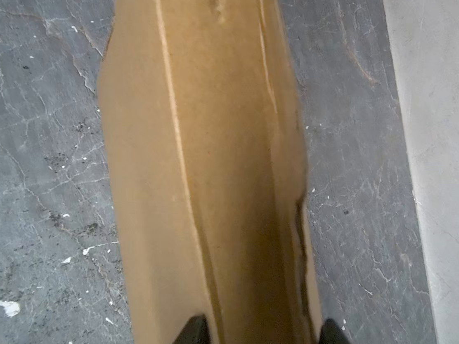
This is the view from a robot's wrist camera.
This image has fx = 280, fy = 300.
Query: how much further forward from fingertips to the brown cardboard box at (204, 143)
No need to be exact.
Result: 2 centimetres or so.
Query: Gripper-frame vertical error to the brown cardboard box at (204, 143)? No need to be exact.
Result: Move 5 centimetres up.
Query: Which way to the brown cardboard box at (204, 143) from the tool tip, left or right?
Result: Left, no doubt.
